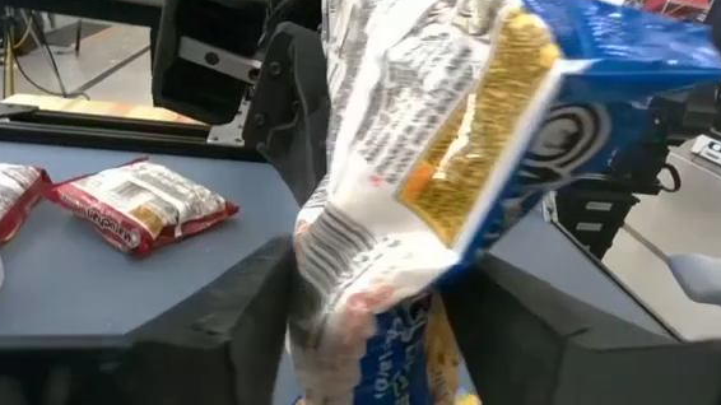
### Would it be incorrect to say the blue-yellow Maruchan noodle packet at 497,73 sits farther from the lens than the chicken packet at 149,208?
yes

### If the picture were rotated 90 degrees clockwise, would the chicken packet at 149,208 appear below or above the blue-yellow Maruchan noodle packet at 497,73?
above

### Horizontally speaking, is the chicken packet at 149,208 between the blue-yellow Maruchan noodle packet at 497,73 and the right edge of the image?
no

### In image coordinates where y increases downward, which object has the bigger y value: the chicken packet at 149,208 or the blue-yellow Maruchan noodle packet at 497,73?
the chicken packet

